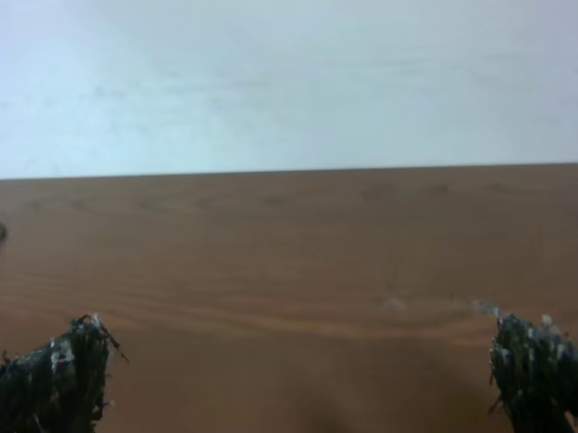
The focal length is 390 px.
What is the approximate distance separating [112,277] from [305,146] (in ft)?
1.092

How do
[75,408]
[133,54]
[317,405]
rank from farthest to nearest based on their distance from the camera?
[133,54], [317,405], [75,408]

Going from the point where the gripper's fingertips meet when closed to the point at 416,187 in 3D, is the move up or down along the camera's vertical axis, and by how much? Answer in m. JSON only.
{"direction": "up", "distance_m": 0.075}

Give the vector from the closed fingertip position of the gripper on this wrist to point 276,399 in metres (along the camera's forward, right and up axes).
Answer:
(0.183, -0.009, -0.097)

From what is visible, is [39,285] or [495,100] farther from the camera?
[495,100]

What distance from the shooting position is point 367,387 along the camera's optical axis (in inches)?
11.01

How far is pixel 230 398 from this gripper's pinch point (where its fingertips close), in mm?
216

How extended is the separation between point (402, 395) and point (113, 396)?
0.214 meters

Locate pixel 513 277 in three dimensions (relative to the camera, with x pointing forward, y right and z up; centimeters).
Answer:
(36.5, 21.1, -5.7)

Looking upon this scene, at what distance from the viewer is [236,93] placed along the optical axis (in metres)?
0.586

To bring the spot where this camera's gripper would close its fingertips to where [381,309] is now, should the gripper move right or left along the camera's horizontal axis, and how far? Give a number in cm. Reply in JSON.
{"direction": "right", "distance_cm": 8.2}

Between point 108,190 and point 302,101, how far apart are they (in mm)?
344

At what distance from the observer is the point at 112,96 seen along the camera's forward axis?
0.620m

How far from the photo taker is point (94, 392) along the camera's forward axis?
0.298ft

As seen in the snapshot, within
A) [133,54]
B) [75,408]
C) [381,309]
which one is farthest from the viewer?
[133,54]

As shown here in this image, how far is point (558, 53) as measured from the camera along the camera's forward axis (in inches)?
19.64

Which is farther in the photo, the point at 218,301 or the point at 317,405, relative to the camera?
the point at 218,301

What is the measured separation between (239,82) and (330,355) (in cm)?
42.4

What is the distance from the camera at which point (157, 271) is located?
0.430 meters

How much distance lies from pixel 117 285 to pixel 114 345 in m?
0.090

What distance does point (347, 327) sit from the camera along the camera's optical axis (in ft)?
1.088

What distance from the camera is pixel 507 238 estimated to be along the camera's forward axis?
1.364ft

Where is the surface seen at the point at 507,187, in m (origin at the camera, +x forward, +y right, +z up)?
(0.516, 0.290, 0.039)

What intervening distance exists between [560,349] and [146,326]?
345mm

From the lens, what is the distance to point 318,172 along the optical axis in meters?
0.615

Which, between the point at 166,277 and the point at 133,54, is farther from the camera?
the point at 133,54

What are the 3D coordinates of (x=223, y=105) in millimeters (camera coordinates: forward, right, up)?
(598, -100, 170)
